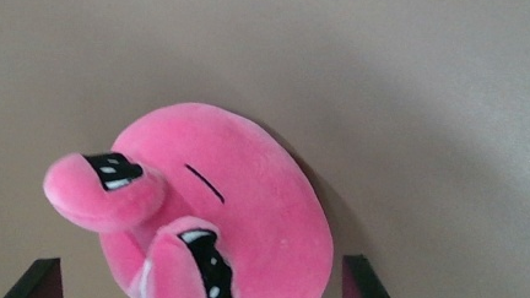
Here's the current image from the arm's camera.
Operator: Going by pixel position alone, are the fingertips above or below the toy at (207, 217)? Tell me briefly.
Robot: In the shot, the fingertips are below the toy at (207, 217).
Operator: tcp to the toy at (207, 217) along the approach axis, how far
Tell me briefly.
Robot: Roughly 0.11m.
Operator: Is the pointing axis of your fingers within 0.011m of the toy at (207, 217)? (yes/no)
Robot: no
